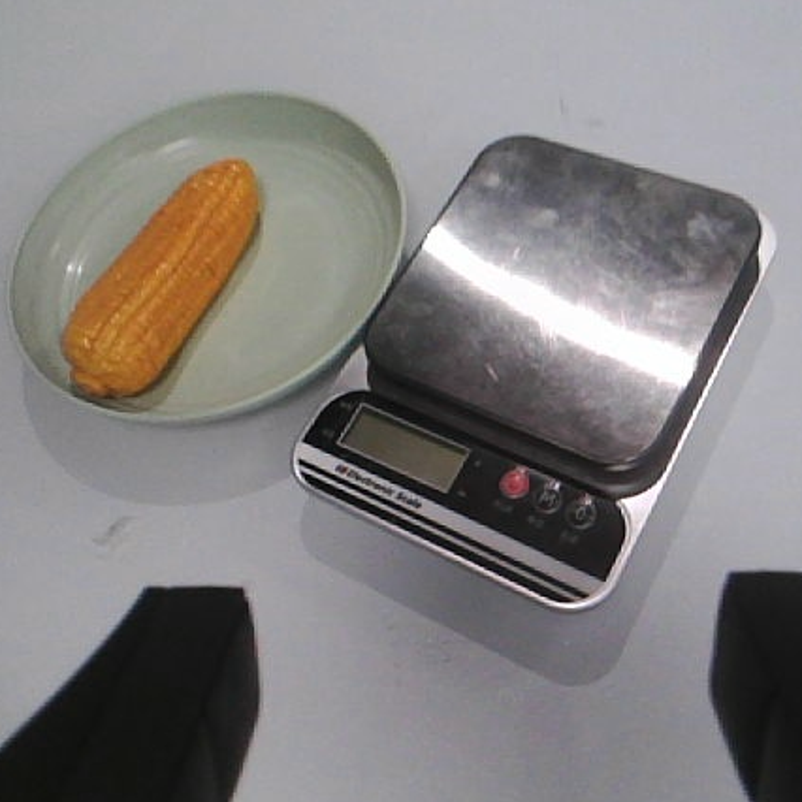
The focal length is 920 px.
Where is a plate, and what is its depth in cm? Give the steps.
Position in the image: (315, 270)
Opposite edges: (39, 374), (379, 147)
Span in pixels = √((379 − 39)² + (374 − 147)²) = 409 px
Actual span ≈ 19.5 cm
Distance from the camera = focal length × actual span / span in pixels = 920 × 19.5 / 409 = 43.9 cm
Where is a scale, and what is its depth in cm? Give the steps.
Position in the image: (503, 424)
Opposite edges: (396, 282), (689, 425)
Span in pixels = √((689 − 396)² + (425 − 282)²) = 326 px
Actual span ≈ 13.9 cm
Distance from the camera = focal length × actual span / span in pixels = 920 × 13.9 / 326 = 39.2 cm
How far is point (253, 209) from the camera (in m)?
0.46
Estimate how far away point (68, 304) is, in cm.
46.4
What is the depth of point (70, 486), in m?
0.42
